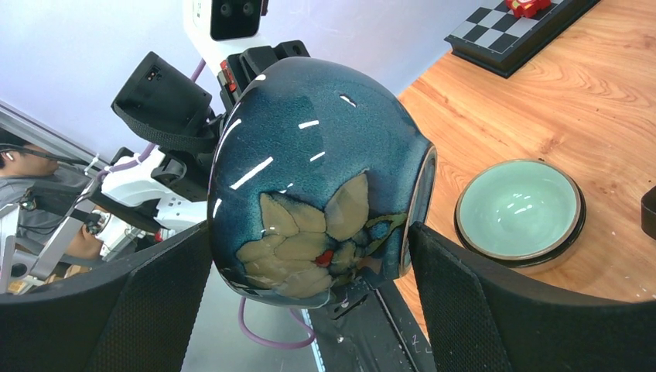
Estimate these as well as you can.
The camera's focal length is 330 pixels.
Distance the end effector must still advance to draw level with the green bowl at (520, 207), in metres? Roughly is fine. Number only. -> 0.15
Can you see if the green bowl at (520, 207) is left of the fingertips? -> No
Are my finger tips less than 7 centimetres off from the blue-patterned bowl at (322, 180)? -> Yes
